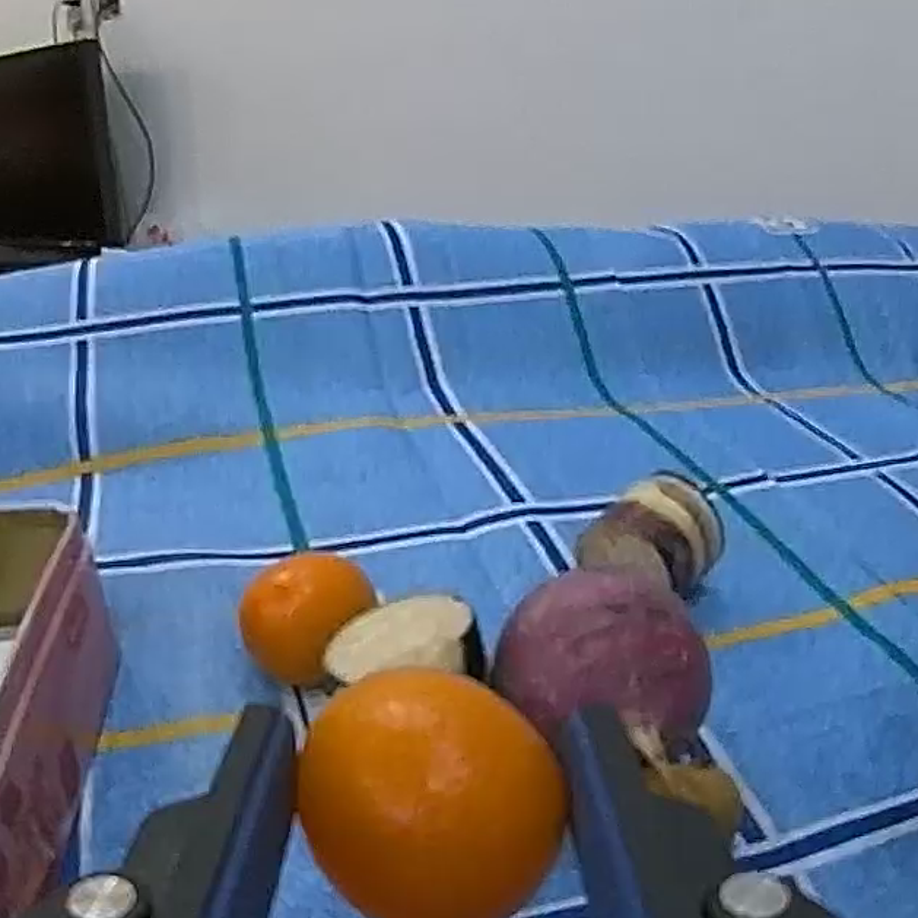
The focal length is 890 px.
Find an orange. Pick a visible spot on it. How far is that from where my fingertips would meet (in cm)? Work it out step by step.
Where the fingertips would meet: at (428, 736), depth ≈ 13.1 cm
Orange: at (434, 800), depth ≈ 10.7 cm
Ahead = object depth - fingertip depth = 10.7 - 13.1 = -2.4 cm
Right of the fingertips ≈ 0.1 cm
Down from the fingertips ≈ 0.2 cm
Straight-line distance = √(ahead² + right² + down²) = √((-2.4)² + 0.1² + 0.2²) = 2.4 cm
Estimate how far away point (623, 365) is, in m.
0.419
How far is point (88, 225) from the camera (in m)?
1.689
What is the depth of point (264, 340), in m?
0.397
